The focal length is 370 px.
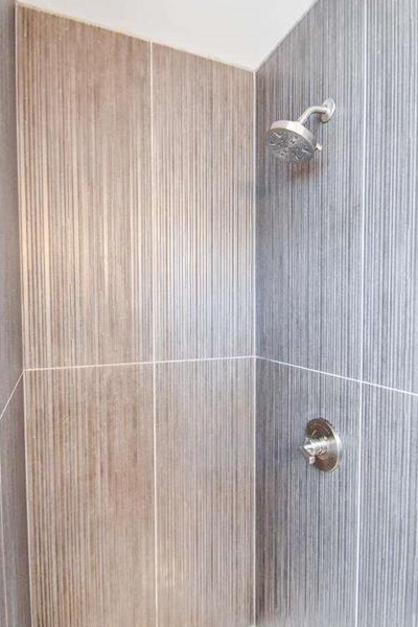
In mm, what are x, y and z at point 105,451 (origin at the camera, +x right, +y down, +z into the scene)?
(-301, 406, 1062)

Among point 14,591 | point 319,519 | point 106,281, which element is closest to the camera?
point 14,591

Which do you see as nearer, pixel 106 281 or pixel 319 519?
pixel 319 519

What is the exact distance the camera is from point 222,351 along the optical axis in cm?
121

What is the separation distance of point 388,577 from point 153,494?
2.23 ft

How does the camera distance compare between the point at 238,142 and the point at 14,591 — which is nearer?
the point at 14,591

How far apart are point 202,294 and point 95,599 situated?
0.96m

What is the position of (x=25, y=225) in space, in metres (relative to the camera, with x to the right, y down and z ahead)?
(-0.48, -0.23, 1.01)

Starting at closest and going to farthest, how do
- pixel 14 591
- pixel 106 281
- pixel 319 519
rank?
1. pixel 14 591
2. pixel 319 519
3. pixel 106 281

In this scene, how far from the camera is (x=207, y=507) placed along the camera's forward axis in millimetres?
1176

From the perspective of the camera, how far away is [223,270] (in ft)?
4.01

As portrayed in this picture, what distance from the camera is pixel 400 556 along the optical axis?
0.67 m

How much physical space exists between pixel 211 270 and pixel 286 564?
937 mm

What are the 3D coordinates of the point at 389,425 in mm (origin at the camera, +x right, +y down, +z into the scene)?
(364, 227, 707)

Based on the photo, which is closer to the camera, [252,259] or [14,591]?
[14,591]

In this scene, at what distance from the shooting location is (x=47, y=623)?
3.24ft

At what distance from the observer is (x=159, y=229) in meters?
1.14

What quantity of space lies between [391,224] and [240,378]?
698mm

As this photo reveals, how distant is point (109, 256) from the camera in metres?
1.08

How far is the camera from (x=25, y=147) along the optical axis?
102 centimetres

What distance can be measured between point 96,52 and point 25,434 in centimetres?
106

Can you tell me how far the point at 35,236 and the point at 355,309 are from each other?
839 millimetres

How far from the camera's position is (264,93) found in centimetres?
121
